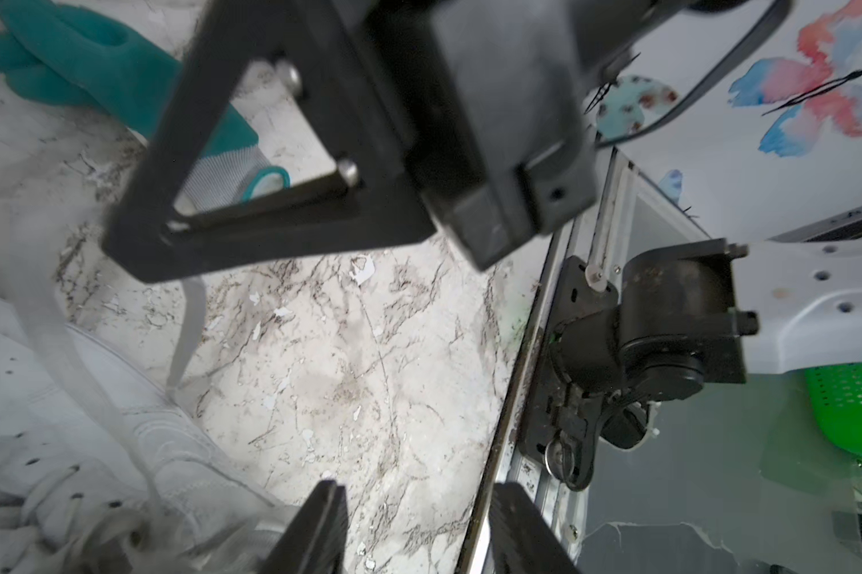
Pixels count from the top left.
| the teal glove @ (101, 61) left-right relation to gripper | Left. |
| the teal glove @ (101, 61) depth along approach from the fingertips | 202 mm. |
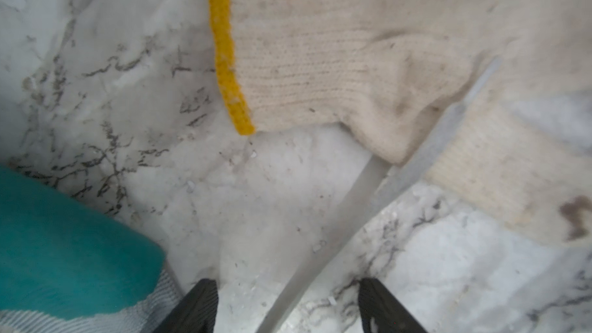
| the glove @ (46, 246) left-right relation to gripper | Left. |
